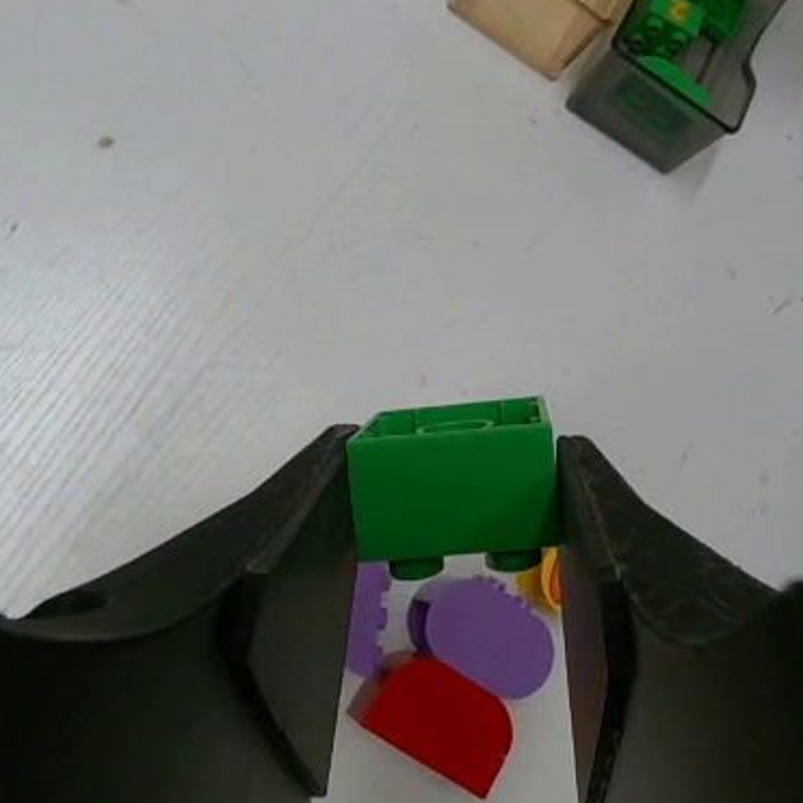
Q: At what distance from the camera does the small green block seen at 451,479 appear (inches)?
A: The small green block seen at 451,479 has a depth from the camera of 5.1 inches.
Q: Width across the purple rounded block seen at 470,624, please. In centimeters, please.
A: From the image, the width of the purple rounded block seen at 470,624 is estimated at 3.9 centimeters.
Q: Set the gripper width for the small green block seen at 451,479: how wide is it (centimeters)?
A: The breadth of the small green block seen at 451,479 is about 3.1 centimeters.
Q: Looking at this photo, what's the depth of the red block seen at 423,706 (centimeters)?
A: In this image, the depth of the red block seen at 423,706 is roughly 35.4 centimeters.
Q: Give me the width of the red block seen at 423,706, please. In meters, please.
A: Side to side, the width of the red block seen at 423,706 is about 0.038 meters.
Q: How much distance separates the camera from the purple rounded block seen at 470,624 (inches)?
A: In camera coordinates, the purple rounded block seen at 470,624 has a depth of 14.5 inches.
